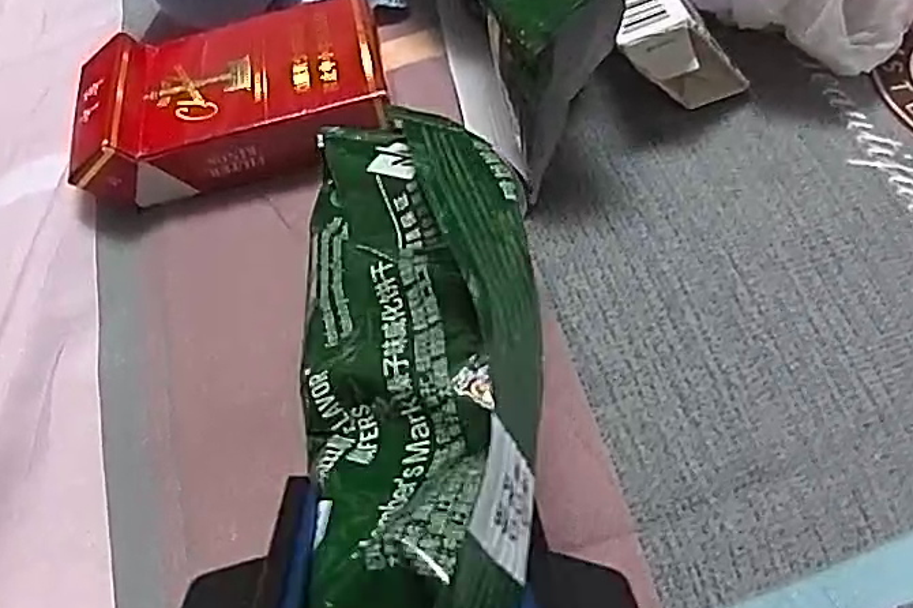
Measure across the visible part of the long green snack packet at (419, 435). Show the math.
Actual size ≈ 3.5 cm
Opposite edges: (305, 429), (536, 443)
Apparent size = sqrt((536 - 305)^2 + (443 - 429)^2) = 231 px
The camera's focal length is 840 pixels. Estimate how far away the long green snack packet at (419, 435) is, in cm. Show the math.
Depth = focal length * actual size / apparent size = 840 * 3.5 / 231 = 12.7 cm
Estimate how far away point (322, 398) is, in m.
0.128
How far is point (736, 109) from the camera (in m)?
0.241
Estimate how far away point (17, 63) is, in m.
0.317
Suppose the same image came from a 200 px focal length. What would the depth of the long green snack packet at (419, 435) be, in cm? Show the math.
Depth = focal length * actual size / apparent size = 200 * 3.5 / 231 = 3.0 cm
